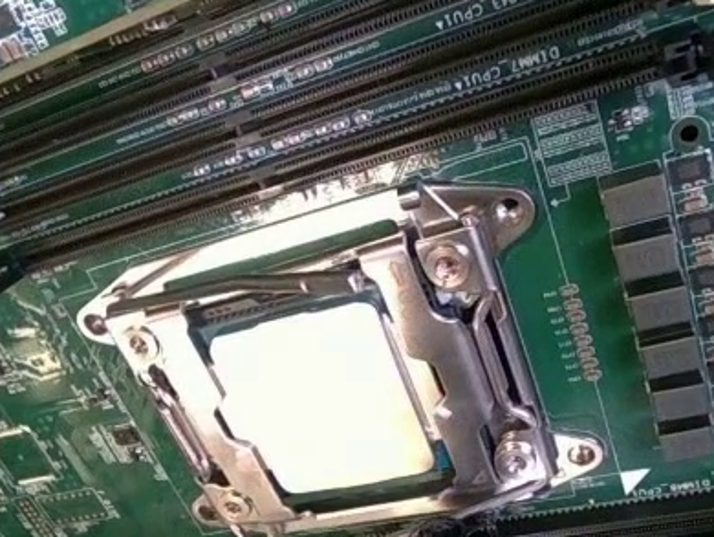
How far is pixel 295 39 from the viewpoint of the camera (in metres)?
0.125

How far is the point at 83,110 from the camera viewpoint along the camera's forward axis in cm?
14.0

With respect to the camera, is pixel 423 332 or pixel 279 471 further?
pixel 279 471

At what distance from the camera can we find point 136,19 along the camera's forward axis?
4.22 inches

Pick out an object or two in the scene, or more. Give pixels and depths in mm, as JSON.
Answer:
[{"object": "cpu", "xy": [319, 396], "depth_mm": 148}, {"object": "motherboard", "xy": [678, 343], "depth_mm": 126}]

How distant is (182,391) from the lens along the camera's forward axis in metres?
0.157

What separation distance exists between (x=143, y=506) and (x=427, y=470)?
0.268 feet

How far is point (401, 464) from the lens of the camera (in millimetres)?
150

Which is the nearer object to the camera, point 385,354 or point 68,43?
point 68,43

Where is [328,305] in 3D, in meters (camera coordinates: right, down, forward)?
(-0.005, 0.007, 0.140)

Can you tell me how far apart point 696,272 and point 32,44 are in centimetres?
12.8

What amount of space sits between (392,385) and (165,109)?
6.7cm

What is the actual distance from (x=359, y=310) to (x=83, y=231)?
0.060 m

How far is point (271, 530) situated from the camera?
0.581ft

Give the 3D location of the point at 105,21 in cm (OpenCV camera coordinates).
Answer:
(-4.4, -4.3, 13.4)

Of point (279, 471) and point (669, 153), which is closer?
point (669, 153)

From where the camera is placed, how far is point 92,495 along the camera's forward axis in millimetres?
190

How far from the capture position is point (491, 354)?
0.450ft
